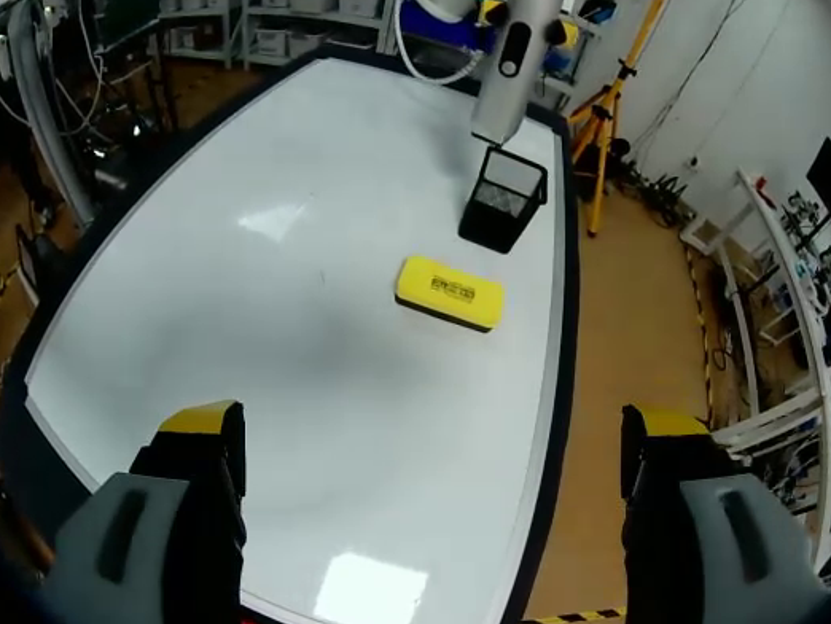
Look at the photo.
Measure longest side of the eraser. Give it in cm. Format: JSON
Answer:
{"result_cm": 11.2}
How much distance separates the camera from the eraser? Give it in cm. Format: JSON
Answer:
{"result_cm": 33.8}
